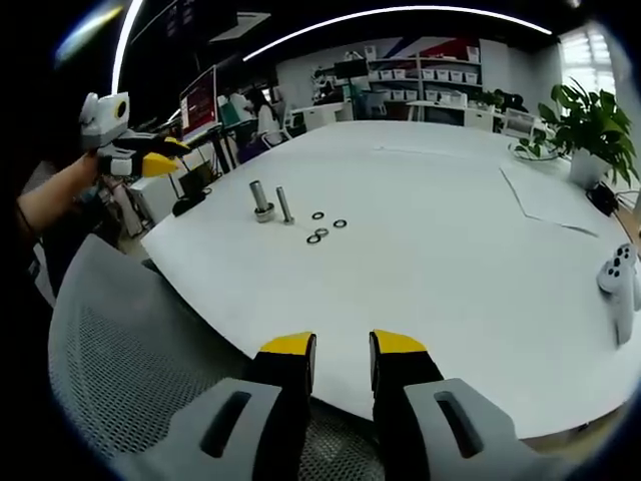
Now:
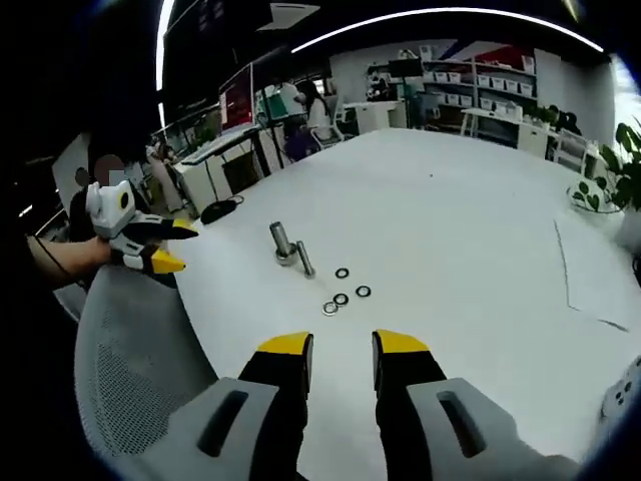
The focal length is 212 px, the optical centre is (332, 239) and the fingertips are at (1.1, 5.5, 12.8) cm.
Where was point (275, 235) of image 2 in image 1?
[255, 192]
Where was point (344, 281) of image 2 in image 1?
[320, 220]
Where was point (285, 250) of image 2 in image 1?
[264, 207]
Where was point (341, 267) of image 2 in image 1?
[316, 211]
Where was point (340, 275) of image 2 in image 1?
[316, 217]
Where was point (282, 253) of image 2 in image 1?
[261, 210]
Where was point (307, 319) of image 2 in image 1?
[292, 259]
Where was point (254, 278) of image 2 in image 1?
[236, 237]
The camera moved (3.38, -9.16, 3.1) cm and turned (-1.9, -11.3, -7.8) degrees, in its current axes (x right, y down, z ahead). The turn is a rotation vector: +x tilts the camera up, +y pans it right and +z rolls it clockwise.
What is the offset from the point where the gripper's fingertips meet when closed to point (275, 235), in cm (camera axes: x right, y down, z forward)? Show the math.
Same point in image 1: (255, 192)
Lens distortion: too large to triangulate
Depth by eye ~ 29.5 cm
Right of the camera ~ -8.1 cm
Down from the camera ~ -0.6 cm
From the fingertips = (right, down, depth) - fingertips = (-8.1, -0.6, 29.5) - (1.1, 5.5, 12.8) = (-9.2, -6.1, 16.7) cm
Would the fingertips close on that exact spot? no
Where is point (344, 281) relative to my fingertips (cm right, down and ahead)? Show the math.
Same point in image 1: (320, 220)
Lens distortion: small
With the camera's turn undone = (320, 220) rotated by (1.9, 11.3, 7.8) degrees = (365, 214)
Shift in y = 214 - 281 = -67 px
Pixels from centre = 214 - 239 = -25 px
Depth = (focal length * move down - pixels from centre * move ahead) / shift = (212 * (-9.16) - (-25) * 3.1) / (-67) = (-1941.92 - (-77.5)) / (-67) = -1864.42 / (-67) = 27.8 cm
Right of the camera = (x - centre x) * depth / focal length = (344 - 332) * 27.8 / 212 = 1.6 cm
Down from the camera = (y - centre y) * depth / focal length = (281 - 239) * 27.8 / 212 = 5.5 cm
From the fingertips = (right, down, depth) - fingertips = (1.6, 5.5, 27.8) - (1.1, 5.5, 12.8) = (0.5, 0.0, 15.0) cm
Would the fingertips close on that exact spot? no
